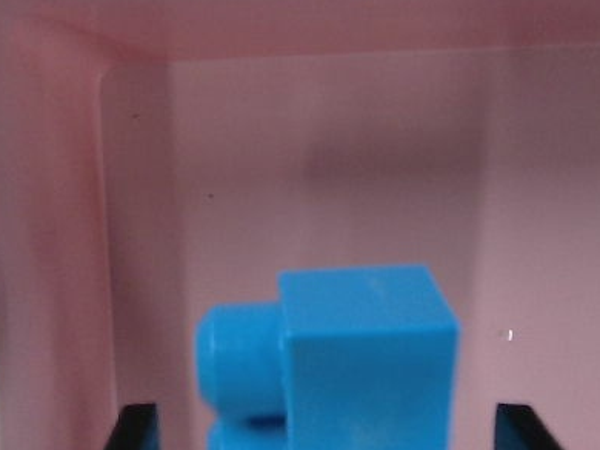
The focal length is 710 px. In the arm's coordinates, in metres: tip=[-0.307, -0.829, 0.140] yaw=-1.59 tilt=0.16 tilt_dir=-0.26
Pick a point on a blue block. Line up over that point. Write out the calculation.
Blue block: at (328, 382)
Where the gripper would land: (325, 400)
Error right in the picture ≈ 0.000 m
Error up in the picture ≈ 0.005 m
Picture right, in the arm's axes = (cos(yaw), sin(yaw)) = (cos(-1.59), sin(-1.59)) = (-0.019, -1.000)
Picture up, in the arm's axes = (-sin(yaw), cos(yaw)) = (1.000, -0.019)
Move = error right · picture right + error up · picture up = 0.000 · (-0.019, -1.000) + 0.005 · (1.000, -0.019) = (0.005, 0.000) m
New position = tip + move = (-0.307, -0.829) + (0.005, 0.000) = (-0.302, -0.829) m
Length of the move = √(0.005² + 0.000²) = 0.005 m
Already lined up (within 0.02 m)? 0.005 < 0.02, so yes
